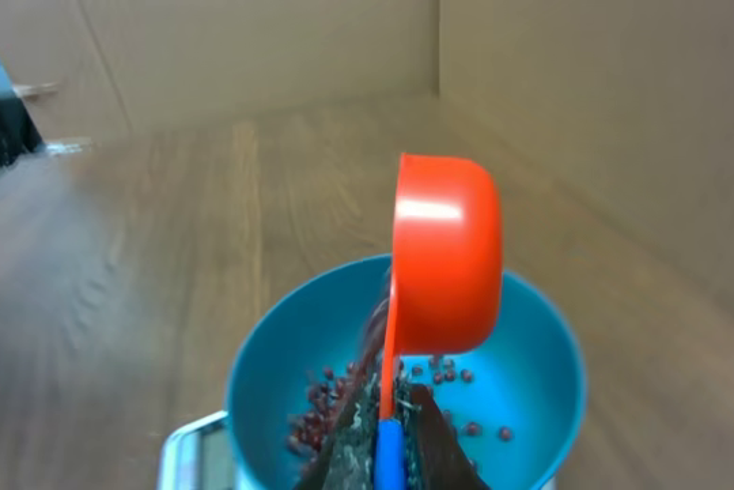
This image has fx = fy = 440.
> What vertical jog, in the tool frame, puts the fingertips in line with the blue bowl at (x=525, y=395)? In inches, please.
4 in down.
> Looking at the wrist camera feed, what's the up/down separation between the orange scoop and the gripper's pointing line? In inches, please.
1 in up.
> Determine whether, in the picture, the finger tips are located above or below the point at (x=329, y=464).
Above.
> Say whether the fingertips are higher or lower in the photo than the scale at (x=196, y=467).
Higher.
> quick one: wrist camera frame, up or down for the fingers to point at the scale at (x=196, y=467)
Down.
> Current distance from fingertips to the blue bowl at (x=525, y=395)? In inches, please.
7 in.
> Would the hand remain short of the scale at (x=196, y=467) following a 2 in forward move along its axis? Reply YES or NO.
YES.
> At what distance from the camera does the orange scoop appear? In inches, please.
4 in.
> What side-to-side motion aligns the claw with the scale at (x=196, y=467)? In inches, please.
5 in to the left.
